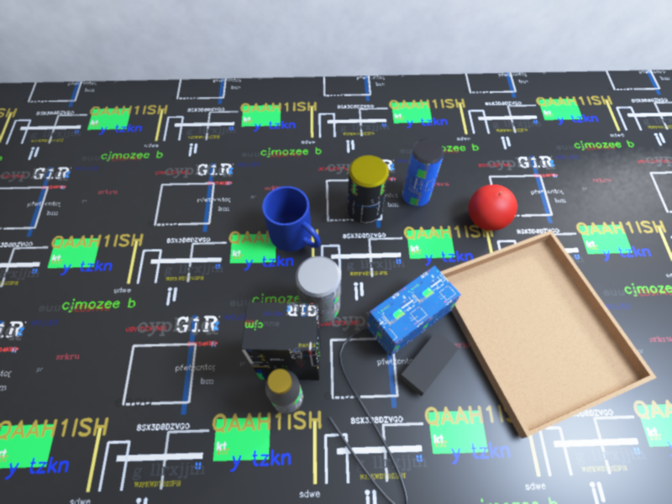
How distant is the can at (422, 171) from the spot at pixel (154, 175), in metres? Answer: 0.515 m.
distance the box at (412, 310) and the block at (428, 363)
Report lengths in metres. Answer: 0.088 m.
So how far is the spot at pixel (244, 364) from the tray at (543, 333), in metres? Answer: 0.485 m.
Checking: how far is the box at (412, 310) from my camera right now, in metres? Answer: 0.698 m.
